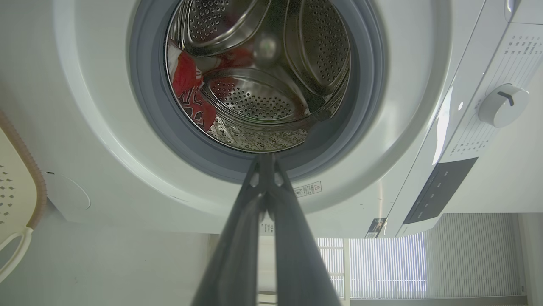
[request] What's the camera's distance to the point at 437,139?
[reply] 30.4 cm
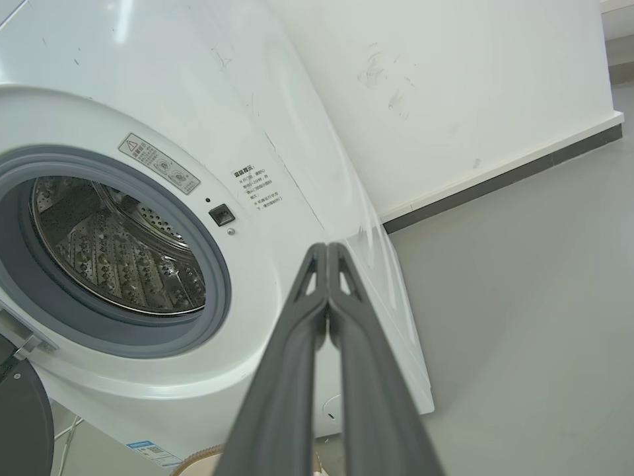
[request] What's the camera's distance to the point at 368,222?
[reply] 70.4 cm
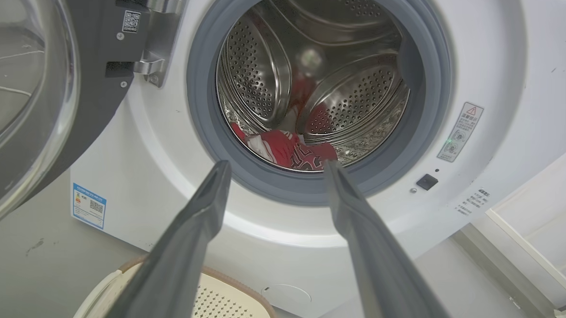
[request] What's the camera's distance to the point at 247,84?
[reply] 70.2 cm
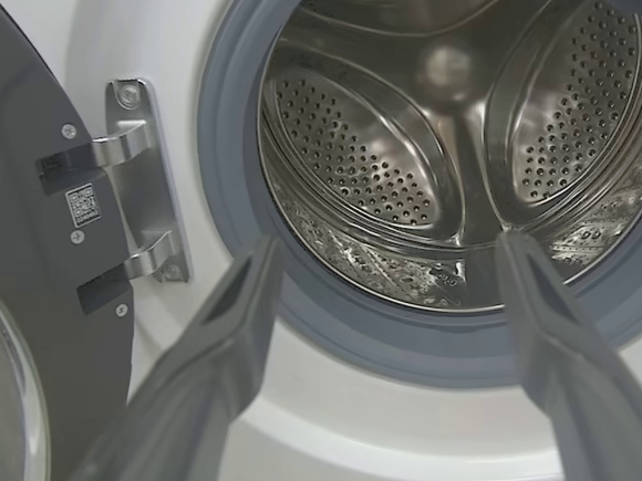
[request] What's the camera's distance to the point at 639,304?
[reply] 35.0 cm
